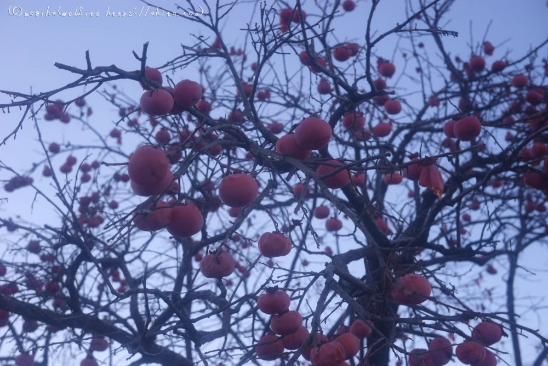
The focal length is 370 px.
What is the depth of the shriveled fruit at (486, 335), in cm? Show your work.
Edge pixels: (471, 333), (502, 333)
True span ≈ 17.9 cm
Span in pixels = 502 − 471 = 31 px
Distance from the camera = focal length × true span / span in pixels = 370 × 17.9 / 31 = 213.6 cm
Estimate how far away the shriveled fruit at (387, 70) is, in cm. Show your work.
Edge pixels: (377, 69), (395, 69)
True span ≈ 23.0 cm
Span in pixels = 395 − 377 = 18 px
Distance from the camera = focal length × true span / span in pixels = 370 × 23.0 / 18 = 472.8 cm
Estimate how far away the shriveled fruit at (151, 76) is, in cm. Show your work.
Edge pixels: (148, 66), (148, 89)
True span ≈ 15.0 cm
Span in pixels = 89 − 66 = 23 px
Distance from the camera = focal length × true span / span in pixels = 370 × 15.0 / 23 = 241.3 cm
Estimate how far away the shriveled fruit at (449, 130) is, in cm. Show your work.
Edge pixels: (450, 119), (450, 138)
True span ≈ 15.1 cm
Span in pixels = 138 − 119 = 19 px
Distance from the camera = focal length × true span / span in pixels = 370 × 15.1 / 19 = 294.1 cm
